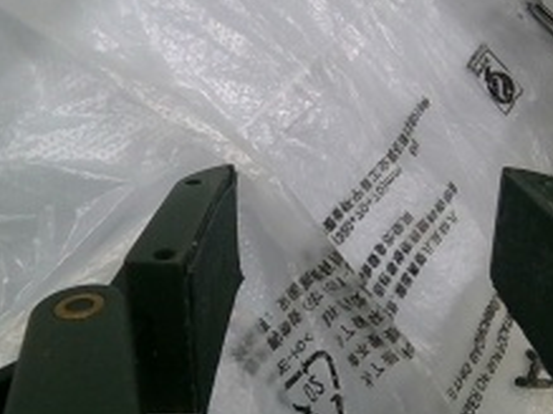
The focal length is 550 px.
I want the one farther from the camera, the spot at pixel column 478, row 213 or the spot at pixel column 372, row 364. the spot at pixel column 478, row 213
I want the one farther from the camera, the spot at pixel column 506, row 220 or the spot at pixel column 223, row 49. the spot at pixel column 223, row 49
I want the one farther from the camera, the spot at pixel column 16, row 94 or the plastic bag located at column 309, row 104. the plastic bag located at column 309, row 104
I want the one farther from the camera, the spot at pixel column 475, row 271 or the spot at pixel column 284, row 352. the spot at pixel column 475, row 271
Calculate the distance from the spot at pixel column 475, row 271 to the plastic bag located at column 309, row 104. ~0.071 m
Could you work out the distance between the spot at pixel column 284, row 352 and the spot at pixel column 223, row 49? ~0.078 m
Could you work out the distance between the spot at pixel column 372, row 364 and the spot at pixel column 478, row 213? ~0.063 m
